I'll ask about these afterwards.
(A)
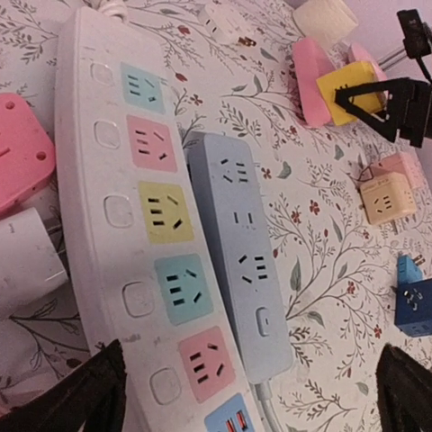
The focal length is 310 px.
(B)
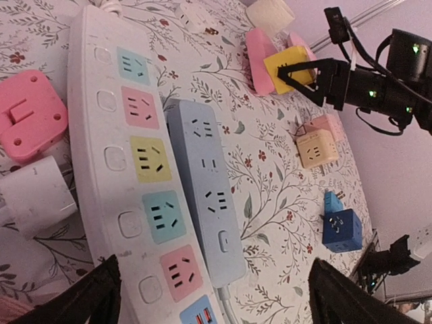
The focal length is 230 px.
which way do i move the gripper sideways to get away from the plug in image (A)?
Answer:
Right.
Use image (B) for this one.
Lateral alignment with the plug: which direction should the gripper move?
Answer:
Left.
